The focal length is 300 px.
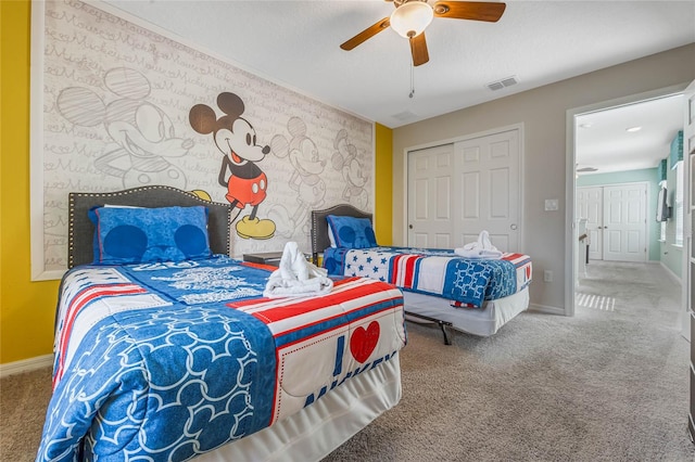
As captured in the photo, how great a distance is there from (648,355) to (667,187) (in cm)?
644

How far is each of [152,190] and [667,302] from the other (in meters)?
5.75

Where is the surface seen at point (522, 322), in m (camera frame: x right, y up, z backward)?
(1.77, -0.93, -3.01)

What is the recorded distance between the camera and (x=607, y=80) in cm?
305

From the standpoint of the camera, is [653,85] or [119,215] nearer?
[119,215]

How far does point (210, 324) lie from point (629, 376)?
2.50m

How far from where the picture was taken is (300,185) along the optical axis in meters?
3.63

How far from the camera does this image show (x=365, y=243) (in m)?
3.80

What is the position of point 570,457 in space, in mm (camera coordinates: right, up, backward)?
(930, -944, -1242)

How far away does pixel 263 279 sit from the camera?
162 cm

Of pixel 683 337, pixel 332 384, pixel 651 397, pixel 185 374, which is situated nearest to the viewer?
pixel 185 374

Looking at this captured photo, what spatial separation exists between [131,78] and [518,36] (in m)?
3.23

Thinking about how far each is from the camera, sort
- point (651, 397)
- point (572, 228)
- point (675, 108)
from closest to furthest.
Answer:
point (651, 397)
point (572, 228)
point (675, 108)

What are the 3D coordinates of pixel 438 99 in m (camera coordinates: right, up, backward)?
(1.17, 1.70, -3.84)

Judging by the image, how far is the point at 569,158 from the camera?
325 cm

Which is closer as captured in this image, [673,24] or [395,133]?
[673,24]

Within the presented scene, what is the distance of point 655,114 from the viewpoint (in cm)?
416

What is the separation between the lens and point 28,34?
196cm

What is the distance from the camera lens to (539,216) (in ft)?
11.4

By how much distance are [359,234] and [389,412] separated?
2.43 metres

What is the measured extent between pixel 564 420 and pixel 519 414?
20cm

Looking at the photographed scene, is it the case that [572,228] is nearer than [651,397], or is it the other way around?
[651,397]

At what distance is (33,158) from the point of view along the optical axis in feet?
6.47
